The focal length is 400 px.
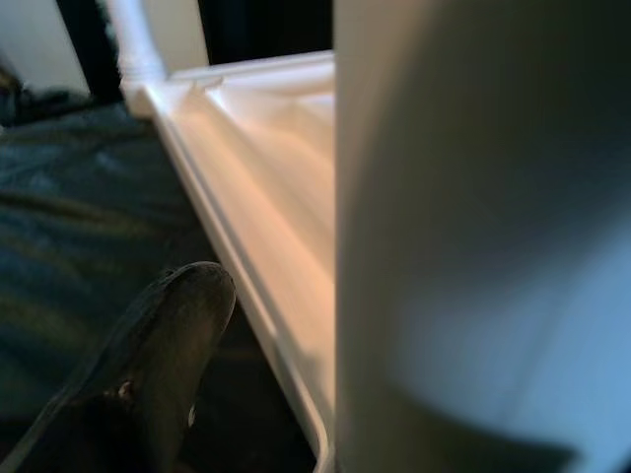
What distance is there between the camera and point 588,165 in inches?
2.74

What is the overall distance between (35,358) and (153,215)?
12.0cm

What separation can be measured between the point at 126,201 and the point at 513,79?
0.278m

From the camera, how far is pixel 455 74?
3.23 inches

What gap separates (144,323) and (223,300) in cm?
2.4

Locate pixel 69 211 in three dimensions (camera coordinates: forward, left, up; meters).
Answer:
(0.279, 0.172, 0.013)

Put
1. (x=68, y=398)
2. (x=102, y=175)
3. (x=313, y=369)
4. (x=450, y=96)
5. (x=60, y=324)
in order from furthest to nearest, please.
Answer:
(x=102, y=175) → (x=60, y=324) → (x=313, y=369) → (x=450, y=96) → (x=68, y=398)

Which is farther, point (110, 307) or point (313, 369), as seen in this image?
point (110, 307)

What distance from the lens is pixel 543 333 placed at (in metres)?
0.060

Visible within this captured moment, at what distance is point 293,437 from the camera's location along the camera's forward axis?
0.139 metres

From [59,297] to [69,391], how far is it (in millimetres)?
176

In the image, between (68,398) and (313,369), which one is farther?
(313,369)

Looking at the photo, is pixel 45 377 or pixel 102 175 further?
pixel 102 175

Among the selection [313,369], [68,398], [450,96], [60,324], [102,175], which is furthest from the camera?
[102,175]

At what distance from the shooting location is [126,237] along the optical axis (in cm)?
25.3

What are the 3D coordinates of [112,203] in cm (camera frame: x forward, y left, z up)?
(28.9, 14.6, 2.0)

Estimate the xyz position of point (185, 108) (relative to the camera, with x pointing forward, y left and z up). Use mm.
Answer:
(390, 126, 119)

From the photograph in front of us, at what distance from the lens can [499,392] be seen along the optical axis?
0.063 meters

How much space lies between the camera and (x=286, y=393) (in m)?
0.147

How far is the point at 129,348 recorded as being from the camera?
65 mm

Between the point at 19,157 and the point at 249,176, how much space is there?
0.235 meters

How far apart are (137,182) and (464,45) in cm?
29.1

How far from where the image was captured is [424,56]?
0.087m
